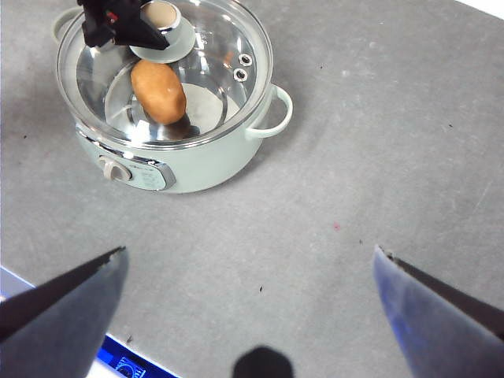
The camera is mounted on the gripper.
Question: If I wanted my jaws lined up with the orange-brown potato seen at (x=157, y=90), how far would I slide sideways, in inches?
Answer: 4.7 to the left

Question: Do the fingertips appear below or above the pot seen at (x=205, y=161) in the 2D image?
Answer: below

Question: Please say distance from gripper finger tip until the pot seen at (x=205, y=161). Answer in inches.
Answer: 11.0

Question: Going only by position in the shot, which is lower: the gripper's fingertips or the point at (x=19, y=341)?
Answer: the point at (x=19, y=341)

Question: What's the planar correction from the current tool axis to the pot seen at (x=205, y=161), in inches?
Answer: 2.3 to the left; 1.8 down

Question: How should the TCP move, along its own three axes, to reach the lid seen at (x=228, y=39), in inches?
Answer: 1.4 to the left; 3.3 up; 14.6 forward

